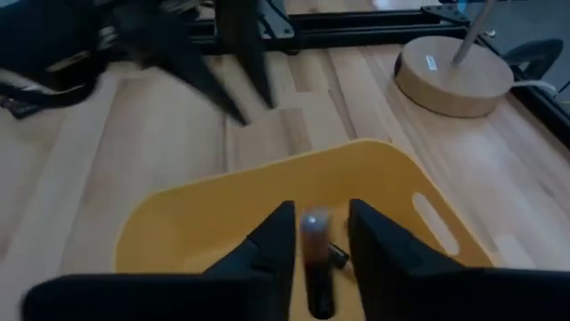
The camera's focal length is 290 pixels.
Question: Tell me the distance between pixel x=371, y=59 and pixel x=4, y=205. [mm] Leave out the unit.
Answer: 460

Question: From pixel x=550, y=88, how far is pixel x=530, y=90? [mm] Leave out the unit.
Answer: 23

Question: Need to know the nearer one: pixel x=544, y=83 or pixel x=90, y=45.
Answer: pixel x=90, y=45

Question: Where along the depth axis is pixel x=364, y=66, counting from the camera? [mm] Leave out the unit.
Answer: 415

